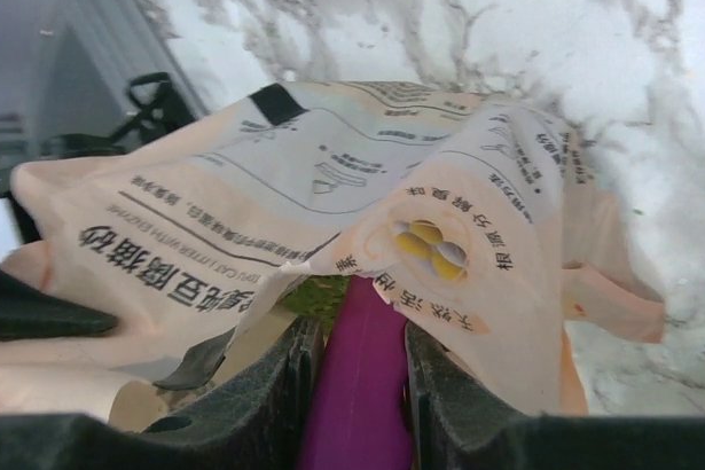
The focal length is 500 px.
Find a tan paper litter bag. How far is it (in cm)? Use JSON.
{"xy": [409, 186], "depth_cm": 15.0}
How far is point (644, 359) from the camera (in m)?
0.267
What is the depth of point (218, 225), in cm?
19.4
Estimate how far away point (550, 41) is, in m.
0.254
